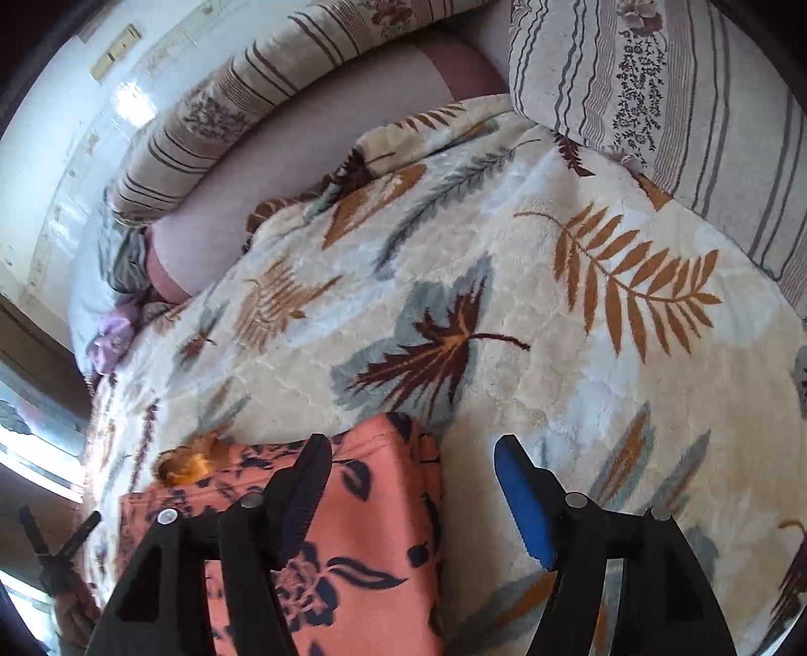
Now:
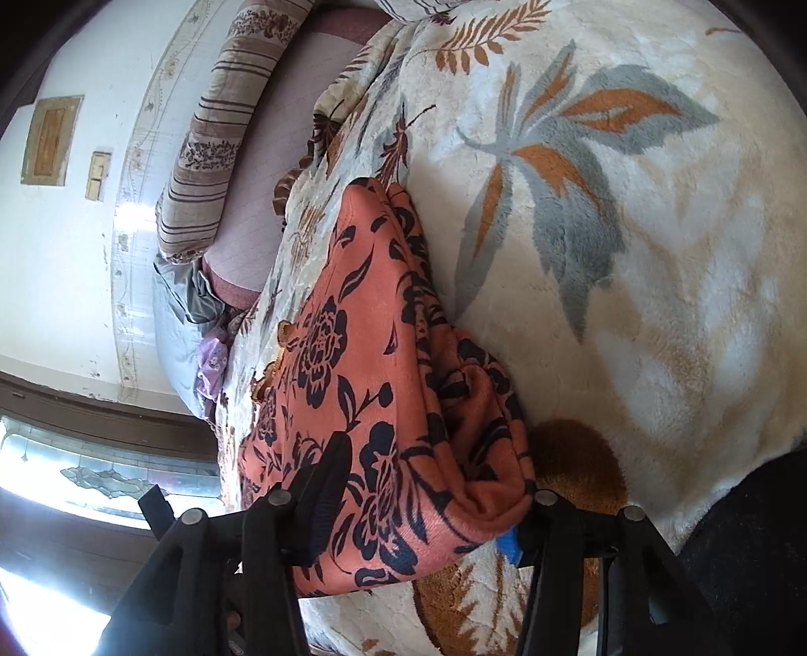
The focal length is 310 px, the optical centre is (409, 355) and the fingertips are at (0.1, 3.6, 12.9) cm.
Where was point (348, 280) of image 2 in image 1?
[350, 565]
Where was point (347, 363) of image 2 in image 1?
[329, 637]
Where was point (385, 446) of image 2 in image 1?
out of view
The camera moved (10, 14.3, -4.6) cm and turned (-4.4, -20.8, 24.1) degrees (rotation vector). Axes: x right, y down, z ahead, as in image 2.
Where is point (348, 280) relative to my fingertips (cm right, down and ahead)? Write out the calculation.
Same point in image 1: (350, 565)
Lens distortion: too large to triangulate
Estimated depth ≈ 18.6 cm
Right of the camera = (x - centre x) · depth / focal length = (348 - 409) · 18.6 / 310 = -3.7 cm
Down from the camera = (y - centre y) · depth / focal length = (280 - 355) · 18.6 / 310 = -4.5 cm
Offset = (right, down, depth) - fingertips = (-3.7, -4.5, 18.6) - (0.1, 3.6, 12.9) = (-3.8, -8.1, 5.7) cm
If I closed now, would that point be between the fingertips? no
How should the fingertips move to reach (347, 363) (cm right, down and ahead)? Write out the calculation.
Same point in image 1: (329, 637)
Lens distortion: too large to triangulate
Estimated depth ≈ 16.9 cm
Right of the camera = (x - centre x) · depth / focal length = (347 - 409) · 16.9 / 310 = -3.4 cm
Down from the camera = (y - centre y) · depth / focal length = (363 - 355) · 16.9 / 310 = 0.4 cm
Offset = (right, down, depth) - fingertips = (-3.4, 0.4, 16.9) - (0.1, 3.6, 12.9) = (-3.5, -3.2, 4.0) cm
If I closed now, would that point be between the fingertips? no
